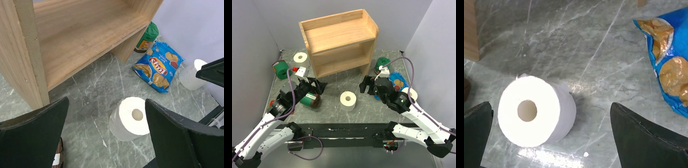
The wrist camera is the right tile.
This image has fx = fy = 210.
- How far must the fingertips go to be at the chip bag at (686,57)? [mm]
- 269 mm
